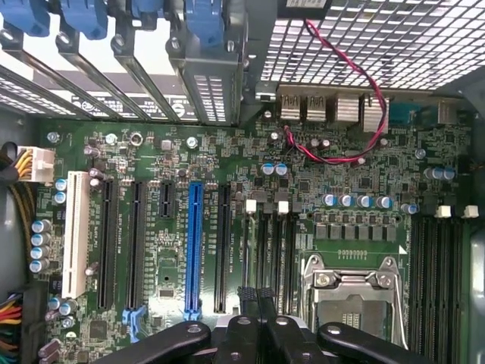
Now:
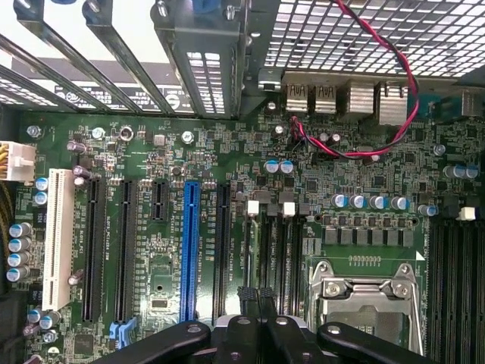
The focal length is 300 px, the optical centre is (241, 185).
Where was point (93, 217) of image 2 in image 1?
[107, 214]
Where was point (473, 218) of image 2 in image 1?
[449, 215]
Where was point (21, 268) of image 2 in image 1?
[42, 261]
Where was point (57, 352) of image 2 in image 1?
[74, 336]
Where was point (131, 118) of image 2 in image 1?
[140, 125]
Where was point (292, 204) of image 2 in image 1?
[286, 203]
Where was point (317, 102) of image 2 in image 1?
[309, 111]
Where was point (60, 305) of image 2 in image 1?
[77, 294]
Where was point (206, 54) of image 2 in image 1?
[210, 77]
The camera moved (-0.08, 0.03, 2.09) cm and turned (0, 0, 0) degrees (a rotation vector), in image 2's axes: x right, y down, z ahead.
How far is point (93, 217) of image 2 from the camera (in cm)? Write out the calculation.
Match in image 1: (107, 214)
Lens distortion: small
Without the rotation = (107, 214) rotated by (0, 0, 0) degrees = (107, 214)
Disparity in x = 107 - 93 = 14 px
Pixels from centre = 107 - 241 = -134 px
Depth = (focal length * move right - pixels from centre * move ahead) / disparity = (300 * (-0.08) - (-134) * 2.09) / 14 = (-24 - (-280.06)) / 14 = 256.06 / 14 = 18.3 cm
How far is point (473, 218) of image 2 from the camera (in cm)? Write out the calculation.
Match in image 1: (449, 215)
Lens distortion: small
Without the rotation = (449, 215) rotated by (0, 0, 0) degrees = (449, 215)
Disparity in x = 449 - 473 = -24 px
Pixels from centre = 449 - 241 = 208 px
Depth = (focal length * move right - pixels from centre * move ahead) / disparity = (300 * (-0.08) - 208 * 2.09) / (-24) = (-24 - 434.72) / (-24) = -458.72 / (-24) = 19.1 cm
